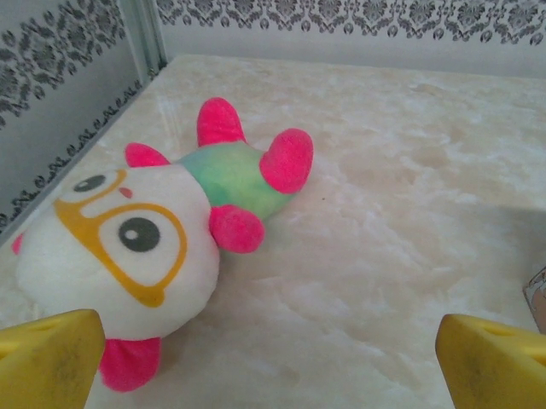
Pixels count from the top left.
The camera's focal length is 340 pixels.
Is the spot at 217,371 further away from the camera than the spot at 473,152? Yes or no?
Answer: no
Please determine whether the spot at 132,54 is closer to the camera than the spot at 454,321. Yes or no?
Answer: no
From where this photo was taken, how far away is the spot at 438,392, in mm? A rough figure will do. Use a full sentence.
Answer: The spot at 438,392 has a depth from the camera of 190 mm.
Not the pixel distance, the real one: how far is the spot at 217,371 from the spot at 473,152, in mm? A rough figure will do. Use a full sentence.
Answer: The direct distance between the spot at 217,371 and the spot at 473,152 works out to 316 mm.
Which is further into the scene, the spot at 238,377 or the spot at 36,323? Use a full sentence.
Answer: Of the two, the spot at 238,377 and the spot at 36,323, the farther is the spot at 238,377.
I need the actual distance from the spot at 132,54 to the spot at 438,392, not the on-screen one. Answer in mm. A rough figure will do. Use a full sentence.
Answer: The actual distance between the spot at 132,54 and the spot at 438,392 is close to 560 mm.
